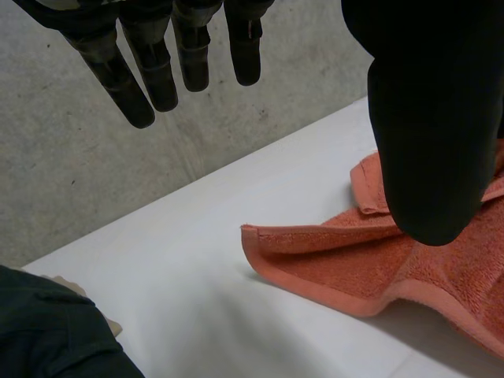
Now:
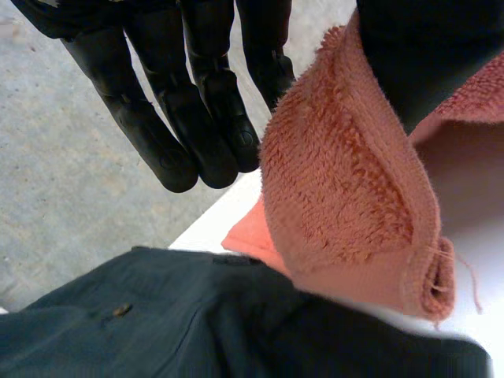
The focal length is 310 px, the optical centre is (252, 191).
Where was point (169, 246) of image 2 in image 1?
[40, 258]
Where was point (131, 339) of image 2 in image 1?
out of view
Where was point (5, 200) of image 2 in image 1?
out of view
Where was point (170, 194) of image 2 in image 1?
[58, 206]
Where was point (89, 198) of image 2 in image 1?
out of view
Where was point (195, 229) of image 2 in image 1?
[73, 247]
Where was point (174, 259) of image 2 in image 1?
[6, 283]
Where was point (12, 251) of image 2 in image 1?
out of view
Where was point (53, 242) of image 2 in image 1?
out of view
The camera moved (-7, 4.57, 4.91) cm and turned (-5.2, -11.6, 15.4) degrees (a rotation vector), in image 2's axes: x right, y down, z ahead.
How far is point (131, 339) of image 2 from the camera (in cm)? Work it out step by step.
Match in image 1: out of view, so can't triangulate
Depth by eye ≈ 21.1 cm
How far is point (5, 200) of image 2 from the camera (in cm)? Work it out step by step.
Match in image 1: out of view, so can't triangulate
Depth by eye ≈ 48.1 cm
